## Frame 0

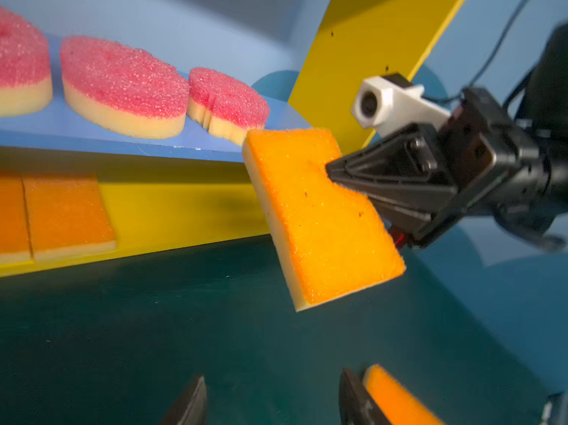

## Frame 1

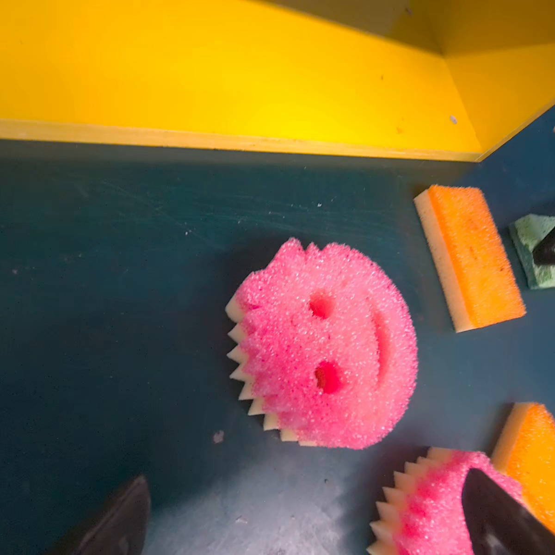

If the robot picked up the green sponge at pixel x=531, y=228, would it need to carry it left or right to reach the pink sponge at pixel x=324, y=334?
Left.
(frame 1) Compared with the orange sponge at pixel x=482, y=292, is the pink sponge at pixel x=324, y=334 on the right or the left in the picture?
Left.
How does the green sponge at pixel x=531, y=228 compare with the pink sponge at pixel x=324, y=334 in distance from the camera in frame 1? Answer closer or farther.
Farther.
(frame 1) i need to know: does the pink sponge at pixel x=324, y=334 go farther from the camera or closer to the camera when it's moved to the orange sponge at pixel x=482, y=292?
Farther.
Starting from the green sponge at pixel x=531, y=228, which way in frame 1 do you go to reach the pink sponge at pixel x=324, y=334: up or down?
Down.
